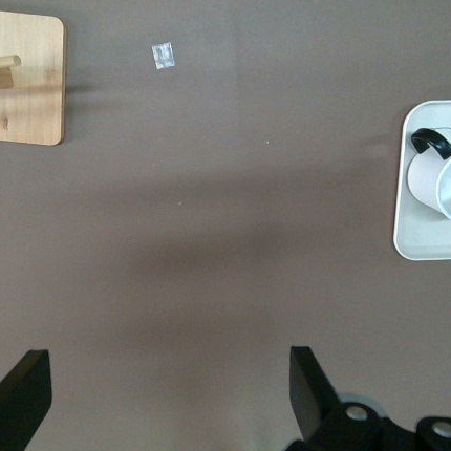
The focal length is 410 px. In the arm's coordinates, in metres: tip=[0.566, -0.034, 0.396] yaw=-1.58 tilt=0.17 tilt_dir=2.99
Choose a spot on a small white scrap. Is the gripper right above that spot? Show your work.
Small white scrap: pixel (164, 55)
Where the gripper would land: (197, 174)
Gap right in the image ~ -0.038 m
Gap up in the image ~ 0.156 m
Image right, in the arm's axes = (cos(yaw), sin(yaw)) = (cos(-1.58), sin(-1.58)) = (-0.009, -1.000)
Image up, in the arm's axes = (-sin(yaw), cos(yaw)) = (1.000, -0.009)
Move = gap right * image right + gap up * image up = -0.038 * (-0.009, -1.000) + 0.156 * (1.000, -0.009) = (0.156, 0.037) m
Goal = tip + move = (0.566, -0.034) + (0.156, 0.037) = (0.722, 0.003) m
Length of the move = sqrt(0.156**2 + 0.037**2) = 0.160 m
Lined up (within 0.02 m)? 0.160 >= 0.02, so no
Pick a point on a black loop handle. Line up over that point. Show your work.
Black loop handle: pixel (424, 138)
Where the gripper would land: (197, 174)
Gap right in the image ~ 0.275 m
Gap up in the image ~ 0.048 m
Image right, in the arm's axes = (cos(yaw), sin(yaw)) = (cos(-1.58), sin(-1.58)) = (-0.009, -1.000)
Image up, in the arm's axes = (-sin(yaw), cos(yaw)) = (1.000, -0.009)
Move = gap right * image right + gap up * image up = 0.275 * (-0.009, -1.000) + 0.048 * (1.000, -0.009) = (0.046, -0.275) m
Goal = tip + move = (0.566, -0.034) + (0.046, -0.275) = (0.612, -0.309) m
Length of the move = sqrt(0.046**2 + (-0.275)**2) = 0.279 m
Already lined up (within 0.02 m)? 0.279 >= 0.02, so no
